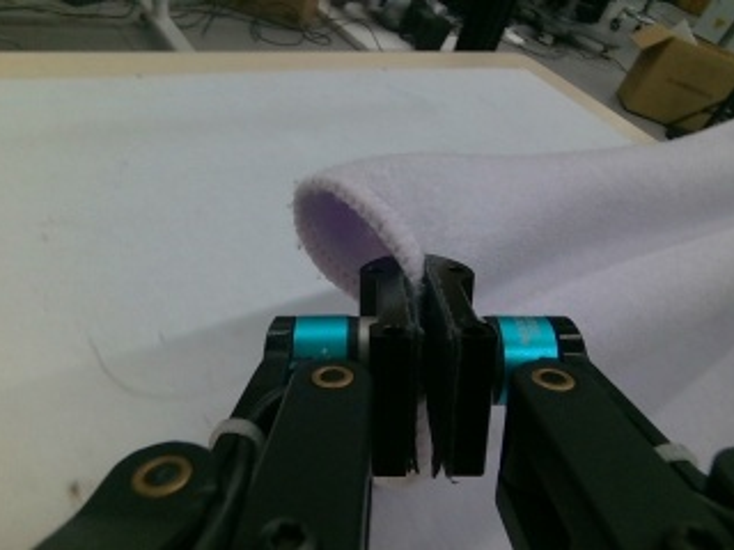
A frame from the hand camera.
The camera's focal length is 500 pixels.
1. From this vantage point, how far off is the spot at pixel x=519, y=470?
0.071 meters.
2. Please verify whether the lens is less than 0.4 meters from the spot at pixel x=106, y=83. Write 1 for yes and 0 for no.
1
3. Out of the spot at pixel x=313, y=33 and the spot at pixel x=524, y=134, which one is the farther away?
The spot at pixel x=313, y=33.
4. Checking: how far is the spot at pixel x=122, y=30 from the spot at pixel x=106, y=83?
1.748 meters.
